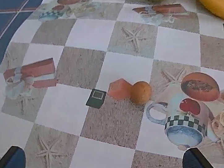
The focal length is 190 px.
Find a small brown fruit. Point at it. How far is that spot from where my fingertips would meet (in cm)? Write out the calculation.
Where the fingertips would meet: at (101, 141), depth ≈ 13.1 cm
Small brown fruit: at (141, 92), depth ≈ 21.1 cm
Ahead = object depth - fingertip depth = 21.1 - 13.1 = 8.0 cm
Right of the fingertips ≈ 4.4 cm
Down from the fingertips ≈ -3.4 cm
Total distance = √(ahead² + right² + down²) = √(8.0² + 4.4² + (-3.4)²) = 9.7 cm
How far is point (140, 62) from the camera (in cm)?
25.3
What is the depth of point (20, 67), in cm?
28.8
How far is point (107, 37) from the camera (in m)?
0.279
